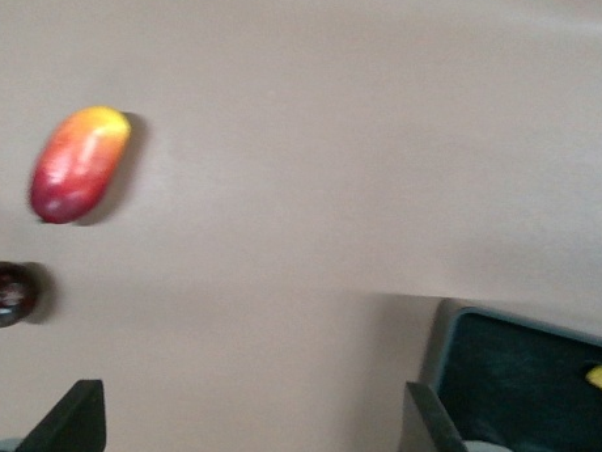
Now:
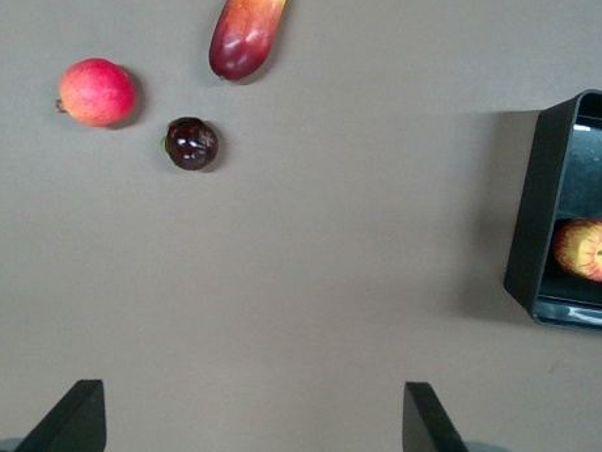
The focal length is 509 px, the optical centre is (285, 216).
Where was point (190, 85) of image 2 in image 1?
[23, 218]
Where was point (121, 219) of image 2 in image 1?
out of view
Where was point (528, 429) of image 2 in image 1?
out of view
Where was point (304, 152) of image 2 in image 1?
[144, 314]
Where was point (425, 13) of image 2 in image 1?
[303, 161]
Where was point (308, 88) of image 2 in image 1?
[155, 237]
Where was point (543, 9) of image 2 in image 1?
[453, 169]
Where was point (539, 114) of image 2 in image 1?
[439, 304]
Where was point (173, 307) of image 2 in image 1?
out of view
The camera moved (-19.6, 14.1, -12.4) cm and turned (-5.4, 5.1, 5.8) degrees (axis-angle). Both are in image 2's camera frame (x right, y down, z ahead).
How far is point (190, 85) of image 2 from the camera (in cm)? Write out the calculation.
Match in image 1: (23, 218)
Lens distortion: small
Without the rotation = (23, 218) rotated by (5.4, -5.1, -5.8) degrees = (-39, 199)
Shift in x = -39 − 190 = -229 px
Pixels from centre = -39 − 285 = -324 px
Depth = (focal length × move right − pixels from centre × move ahead) ÷ shift = (509 × (-19.6) − (-324) × (-12.4)) ÷ (-229) = (-9976.4 − 4017.6) ÷ (-229) = -13994 ÷ (-229) = 61.1 cm
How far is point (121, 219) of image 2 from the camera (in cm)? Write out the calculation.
Match in image 1: out of view, so can't triangulate
Estimated depth ≈ 63.0 cm
